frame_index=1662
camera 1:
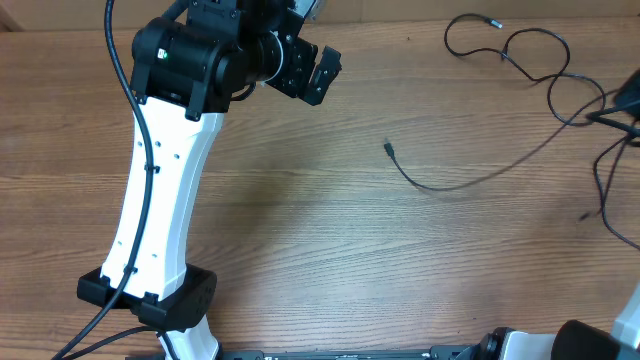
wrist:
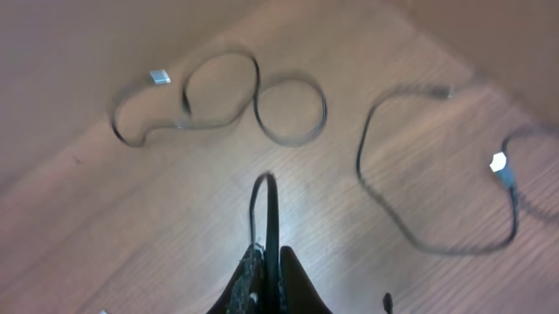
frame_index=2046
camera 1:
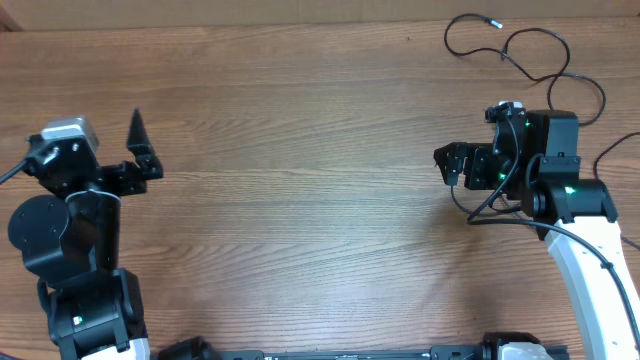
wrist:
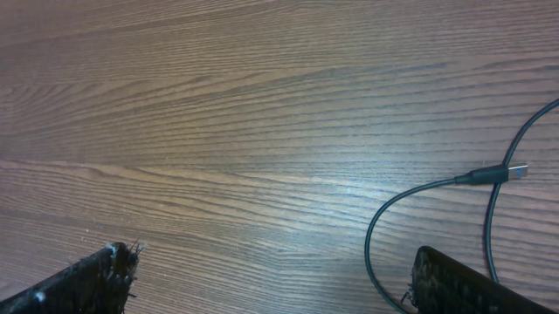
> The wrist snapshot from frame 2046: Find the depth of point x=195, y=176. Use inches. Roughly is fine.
13 inches
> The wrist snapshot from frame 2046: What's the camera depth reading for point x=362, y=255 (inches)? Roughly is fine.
10 inches
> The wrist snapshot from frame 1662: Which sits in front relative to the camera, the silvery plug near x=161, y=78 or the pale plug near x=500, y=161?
the pale plug
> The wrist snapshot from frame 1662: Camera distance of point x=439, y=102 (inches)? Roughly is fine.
18 inches
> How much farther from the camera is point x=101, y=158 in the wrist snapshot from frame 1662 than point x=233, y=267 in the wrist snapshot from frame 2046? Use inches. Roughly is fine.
9 inches
